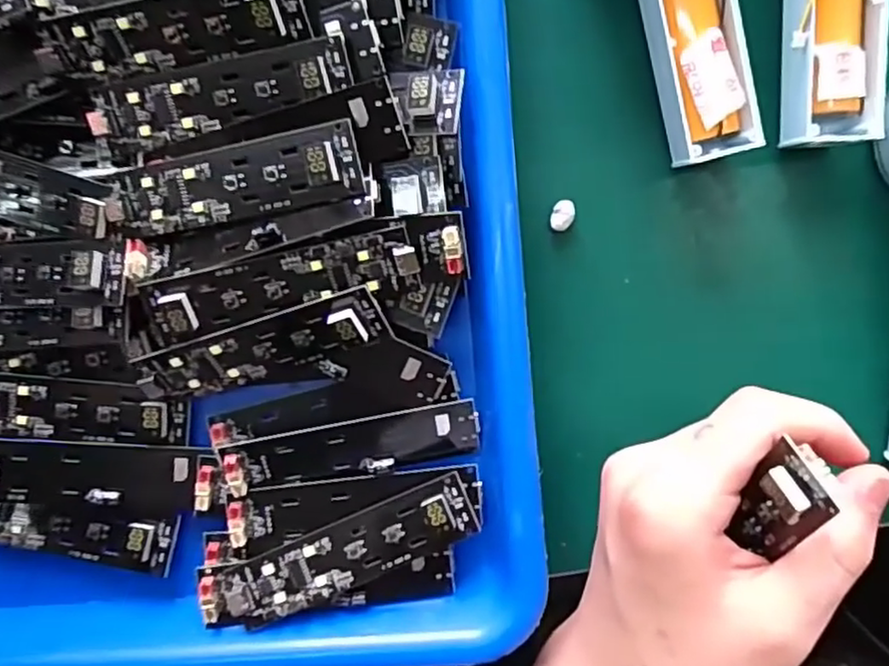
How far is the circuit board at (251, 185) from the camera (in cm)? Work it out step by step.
Edge pixels: (107, 212), (359, 156)
Real span ~ 8.6 cm
Span in the image = sqrt((359 - 107)**2 + (212 - 156)**2) = 258 px
Focal length ~ 680 px
Depth = focal length * real span / span in the image = 680 * 8.6 / 258 = 22.7 cm
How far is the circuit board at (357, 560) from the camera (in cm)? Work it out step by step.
Edge pixels: (202, 616), (477, 504)
Real span ~ 10.8 cm
Span in the image = sqrt((477 - 202)**2 + (616 - 504)**2) = 297 px
Depth = focal length * real span / span in the image = 680 * 10.8 / 297 = 24.7 cm
